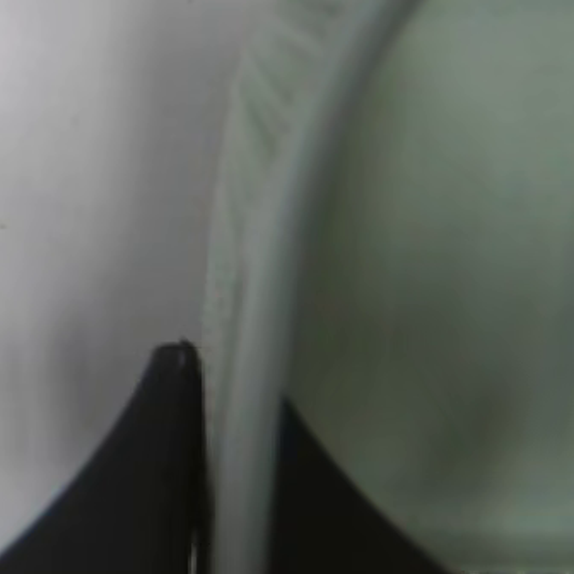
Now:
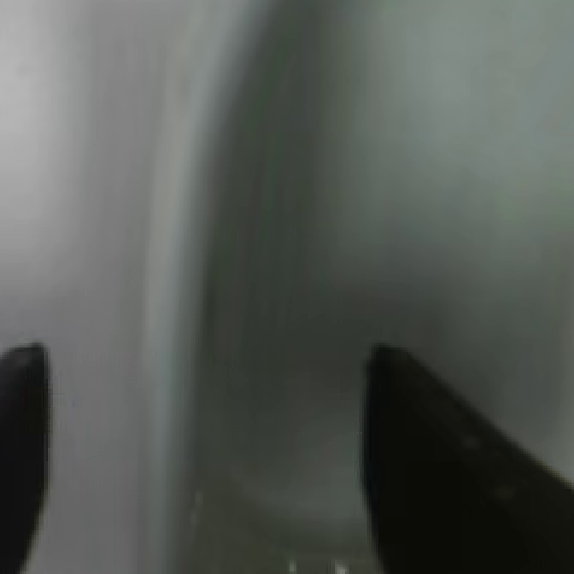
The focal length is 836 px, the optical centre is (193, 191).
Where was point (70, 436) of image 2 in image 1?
[202, 274]
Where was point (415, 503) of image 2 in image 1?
on the gripper
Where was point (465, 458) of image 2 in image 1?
on the gripper
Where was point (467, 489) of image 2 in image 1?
on the gripper
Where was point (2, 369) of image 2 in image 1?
on the gripper
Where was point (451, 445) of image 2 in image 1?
on the gripper
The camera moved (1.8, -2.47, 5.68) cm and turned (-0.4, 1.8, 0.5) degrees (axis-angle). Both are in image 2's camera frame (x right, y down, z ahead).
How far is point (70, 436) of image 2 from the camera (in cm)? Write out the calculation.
Match in image 1: (202, 274)
Lens distortion: small
Corrected for the turn = (202, 274) rotated by (0.4, -1.8, -0.5) degrees = (176, 268)
Disparity in y = 268 - 436 = -168 px
Pixels from centre = 268 - 191 = 77 px
Depth = (focal length * move down - pixels from centre * move ahead) / disparity = (836 * (-2.47) - 77 * 5.68) / (-168) = (-2064.92 - 437.36) / (-168) = -2502.28 / (-168) = 14.9 cm
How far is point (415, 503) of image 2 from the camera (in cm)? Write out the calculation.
Match in image 1: it moves with the camera, so can't triangulate
Depth: about 9.7 cm
